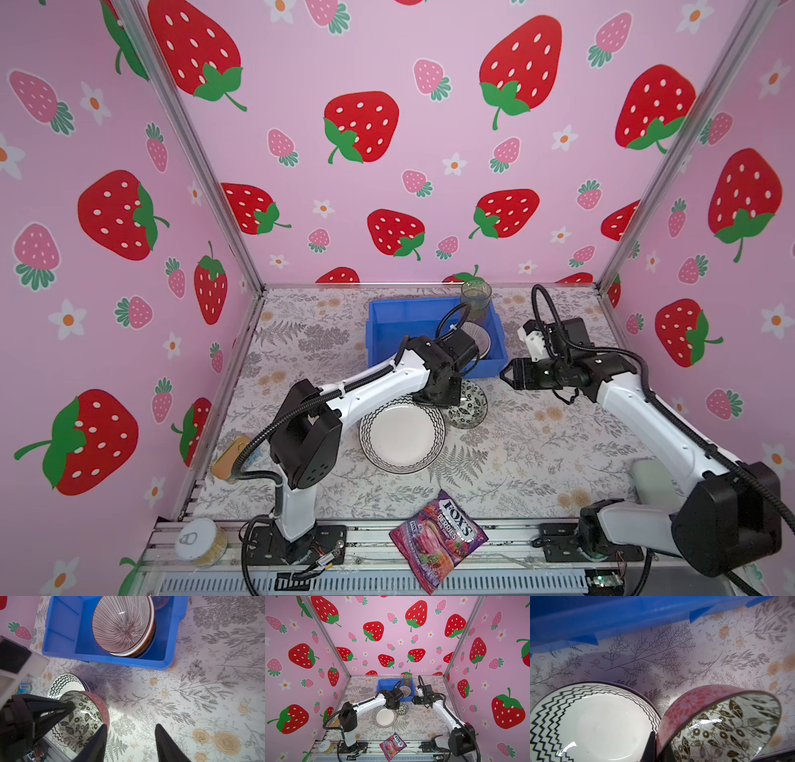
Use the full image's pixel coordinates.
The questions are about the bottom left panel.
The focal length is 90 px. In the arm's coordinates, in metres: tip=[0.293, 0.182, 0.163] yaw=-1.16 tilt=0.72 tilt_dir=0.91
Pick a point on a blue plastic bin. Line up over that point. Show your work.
Blue plastic bin: at (169, 639)
Where the gripper would land: (153, 707)
Error right in the image ≈ 0.044 m
Error up in the image ≈ 0.108 m
Image right, in the arm's axes = (cos(yaw), sin(yaw)) = (cos(-1.16), sin(-1.16)) = (0.399, -0.917)
Image up, in the arm's axes = (-sin(yaw), cos(yaw)) = (0.917, 0.399)
Move = error right × image right + error up × image up = 0.044 × (0.399, -0.917) + 0.108 × (0.917, 0.399) = (0.117, 0.003) m
New position = tip + move = (0.293, 0.182) + (0.117, 0.003) = (0.410, 0.185) m
Distance to move = √(0.117² + 0.003²) = 0.117 m
Already lined up (within 0.02 m)? 0.117 ≥ 0.02, so no
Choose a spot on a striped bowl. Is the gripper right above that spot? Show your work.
Striped bowl: at (121, 624)
Where the gripper would land: (153, 707)
Error right in the image ≈ -0.051 m
Error up in the image ≈ 0.175 m
Image right, in the arm's axes = (cos(yaw), sin(yaw)) = (cos(-1.16), sin(-1.16)) = (0.399, -0.917)
Image up, in the arm's axes = (-sin(yaw), cos(yaw)) = (0.917, 0.399)
Move = error right × image right + error up × image up = -0.051 × (0.399, -0.917) + 0.175 × (0.917, 0.399) = (0.140, 0.117) m
New position = tip + move = (0.293, 0.182) + (0.140, 0.117) = (0.433, 0.299) m
Distance to move = √(0.140² + 0.117²) = 0.182 m
Lined up (within 0.02 m)? 0.182 ≥ 0.02, so no
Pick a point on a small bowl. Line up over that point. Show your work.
Small bowl: at (80, 720)
Where the gripper would land: (153, 707)
Error right in the image ≈ -0.154 m
Error up in the image ≈ -0.027 m
Image right, in the arm's axes = (cos(yaw), sin(yaw)) = (cos(-1.16), sin(-1.16)) = (0.399, -0.917)
Image up, in the arm's axes = (-sin(yaw), cos(yaw)) = (0.917, 0.399)
Move = error right × image right + error up × image up = -0.154 × (0.399, -0.917) + (-0.027) × (0.917, 0.399) = (-0.086, 0.130) m
New position = tip + move = (0.293, 0.182) + (-0.086, 0.130) = (0.207, 0.312) m
Distance to move = √((-0.086)² + 0.130²) = 0.156 m
Already lined up (within 0.02 m)? 0.156 ≥ 0.02, so no
